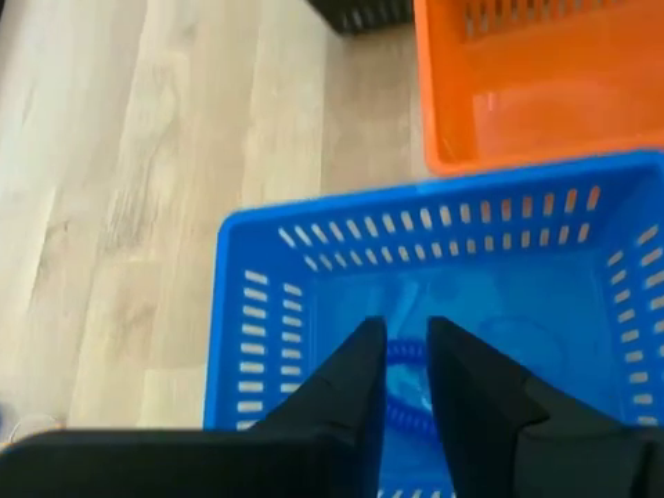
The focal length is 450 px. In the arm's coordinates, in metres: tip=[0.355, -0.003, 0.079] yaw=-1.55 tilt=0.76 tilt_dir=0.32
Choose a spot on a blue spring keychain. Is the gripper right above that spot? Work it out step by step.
Blue spring keychain: pixel (406, 352)
Spot straight below the gripper: (440, 371)
Error right in the picture ≈ -0.014 m
Error up in the picture ≈ 0.008 m
Picture right, in the arm's axes = (cos(yaw), sin(yaw)) = (cos(-1.55), sin(-1.55)) = (0.021, -1.000)
Picture up, in the arm's axes = (-sin(yaw), cos(yaw)) = (1.000, 0.021)
Move = error right · picture right + error up · picture up = -0.014 · (0.021, -1.000) + 0.008 · (1.000, 0.021) = (0.008, 0.014) m
Target = tip + move = (0.355, -0.003) + (0.008, 0.014) = (0.363, 0.011) m
Distance to move = √(0.008² + 0.014²) = 0.016 m
Lined up (within 0.02 m)? 0.016 < 0.02, so yes
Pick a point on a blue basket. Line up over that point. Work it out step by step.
Blue basket: pixel (251, 299)
Spot straight below the gripper: (440, 371)
Error right in the picture ≈ -0.067 m
Error up in the picture ≈ 0.024 m
Picture right, in the arm's axes = (cos(yaw), sin(yaw)) = (cos(-1.55), sin(-1.55)) = (0.021, -1.000)
Picture up, in the arm's axes = (-sin(yaw), cos(yaw)) = (1.000, 0.021)
Move = error right · picture right + error up · picture up = -0.067 · (0.021, -1.000) + 0.024 · (1.000, 0.021) = (0.023, 0.068) m
Target = tip + move = (0.355, -0.003) + (0.023, 0.068) = (0.378, 0.065) m
Distance to move = √(0.023² + 0.068²) = 0.072 m
Lined up to begin with (within 0.02 m)? 0.072 ≥ 0.02, so no
